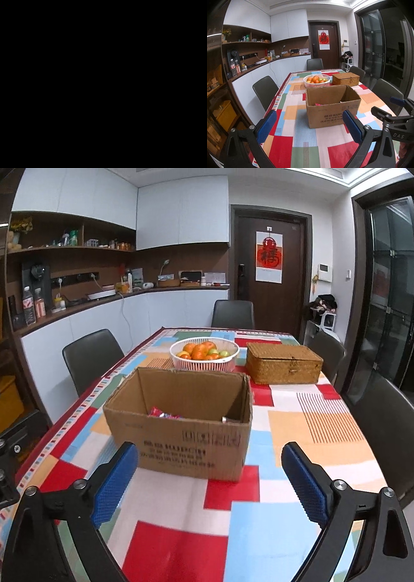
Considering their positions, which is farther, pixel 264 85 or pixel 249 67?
pixel 249 67

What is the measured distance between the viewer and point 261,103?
0.73 meters

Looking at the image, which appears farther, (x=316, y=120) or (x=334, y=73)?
(x=334, y=73)

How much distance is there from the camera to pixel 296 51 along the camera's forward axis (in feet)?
6.81

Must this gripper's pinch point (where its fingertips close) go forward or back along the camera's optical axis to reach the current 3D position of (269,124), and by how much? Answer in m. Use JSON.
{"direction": "back", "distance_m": 0.041}

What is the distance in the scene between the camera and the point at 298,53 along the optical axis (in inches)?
77.97

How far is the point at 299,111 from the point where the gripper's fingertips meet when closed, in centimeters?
36.6

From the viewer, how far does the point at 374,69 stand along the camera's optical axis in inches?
50.52

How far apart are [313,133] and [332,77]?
0.57 metres

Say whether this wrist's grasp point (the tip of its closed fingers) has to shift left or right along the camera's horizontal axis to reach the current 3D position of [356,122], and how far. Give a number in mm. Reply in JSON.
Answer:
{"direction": "right", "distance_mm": 56}

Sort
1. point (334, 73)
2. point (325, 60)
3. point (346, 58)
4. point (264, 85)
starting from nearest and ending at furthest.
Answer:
point (264, 85) → point (334, 73) → point (346, 58) → point (325, 60)

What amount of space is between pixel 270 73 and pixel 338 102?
4.822ft

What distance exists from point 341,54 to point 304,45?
3.884 ft

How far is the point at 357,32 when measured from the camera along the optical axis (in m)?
1.35

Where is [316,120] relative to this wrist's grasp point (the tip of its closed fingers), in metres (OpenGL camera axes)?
(0.027, -0.103, -0.186)

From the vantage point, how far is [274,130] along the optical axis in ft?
1.12

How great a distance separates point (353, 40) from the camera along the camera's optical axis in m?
1.69

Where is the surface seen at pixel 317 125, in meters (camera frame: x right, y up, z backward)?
(0.035, -0.172, -0.337)

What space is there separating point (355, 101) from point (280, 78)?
6.483ft

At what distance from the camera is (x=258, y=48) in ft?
5.07

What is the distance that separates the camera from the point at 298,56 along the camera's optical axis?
6.348 feet

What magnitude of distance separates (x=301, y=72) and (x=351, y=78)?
2.697ft

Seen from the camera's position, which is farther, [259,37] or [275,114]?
[259,37]

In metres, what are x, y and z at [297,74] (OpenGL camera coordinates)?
(-0.189, 0.211, -1.200)

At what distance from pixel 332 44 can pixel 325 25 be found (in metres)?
0.71

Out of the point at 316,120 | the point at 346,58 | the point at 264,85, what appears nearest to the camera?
the point at 316,120

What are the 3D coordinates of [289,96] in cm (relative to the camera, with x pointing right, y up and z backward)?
(-16.1, -7.0, -63.0)
